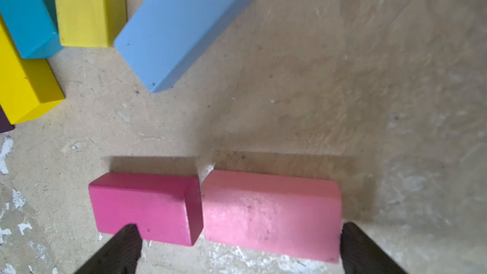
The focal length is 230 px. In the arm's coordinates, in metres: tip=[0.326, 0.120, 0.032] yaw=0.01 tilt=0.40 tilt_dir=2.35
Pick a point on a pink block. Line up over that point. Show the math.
Pink block: at (269, 213)
Where the gripper would land: (241, 228)
Error right in the image: about 0.012 m
Error up in the image: about 0.009 m
Image right, in the arm's axes = (cos(yaw), sin(yaw)) = (cos(0.01), sin(0.01)) = (1.000, 0.010)
Image up, in the arm's axes = (-sin(yaw), cos(yaw)) = (-0.010, 1.000)
Move = error right * image right + error up * image up = 0.012 * (1.000, 0.010) + 0.009 * (-0.010, 1.000) = (0.012, 0.009) m
Goal = tip + move = (0.326, 0.120) + (0.012, 0.009) = (0.338, 0.129) m
Length of the move = sqrt(0.012^2 + 0.009^2) = 0.015 m
Lined up already (within 0.02 m)? 0.015 < 0.02, so yes
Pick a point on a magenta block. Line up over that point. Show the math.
Magenta block: at (146, 206)
Where the gripper would land: (241, 228)
Error right in the image: about -0.051 m
Error up in the image: about -0.001 m
Image right, in the arm's axes = (cos(yaw), sin(yaw)) = (cos(0.01), sin(0.01)) = (1.000, 0.010)
Image up, in the arm's axes = (-sin(yaw), cos(yaw)) = (-0.010, 1.000)
Move = error right * image right + error up * image up = -0.051 * (1.000, 0.010) + (-0.001) * (-0.010, 1.000) = (-0.051, -0.002) m
Goal = tip + move = (0.326, 0.120) + (-0.051, -0.002) = (0.275, 0.118) m
Length of the move = sqrt((-0.051)^2 + (-0.002)^2) = 0.051 m
Lined up already (within 0.02 m)? 0.051 >= 0.02, so no
